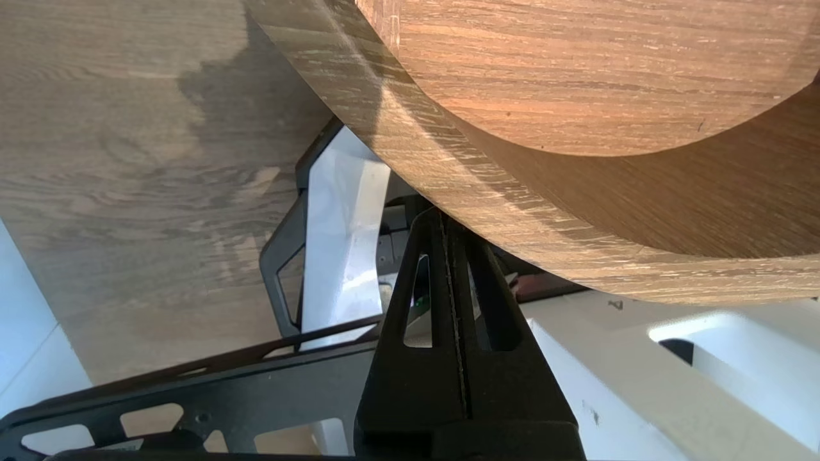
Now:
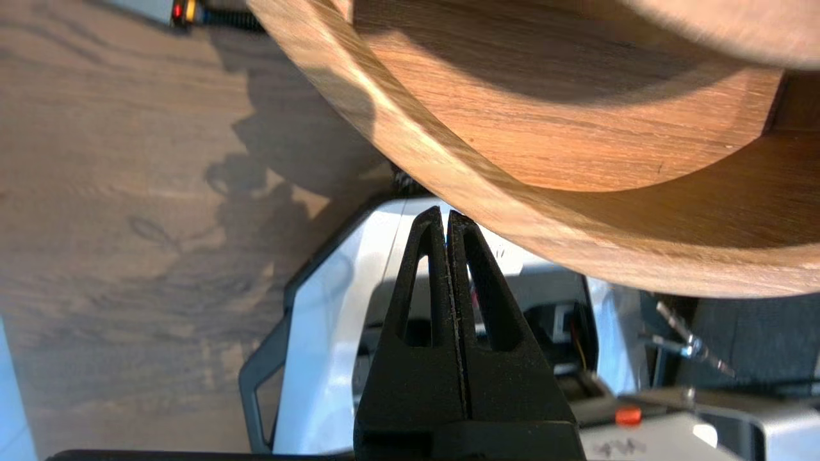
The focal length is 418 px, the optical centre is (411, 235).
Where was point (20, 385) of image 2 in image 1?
[41, 286]
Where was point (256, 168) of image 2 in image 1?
[246, 41]
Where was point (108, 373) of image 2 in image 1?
[125, 272]
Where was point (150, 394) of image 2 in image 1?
[170, 290]
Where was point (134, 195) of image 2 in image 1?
[113, 79]
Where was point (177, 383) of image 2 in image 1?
[195, 278]
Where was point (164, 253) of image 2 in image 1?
[159, 144]
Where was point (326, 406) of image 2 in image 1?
[350, 286]
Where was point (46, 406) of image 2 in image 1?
[72, 305]
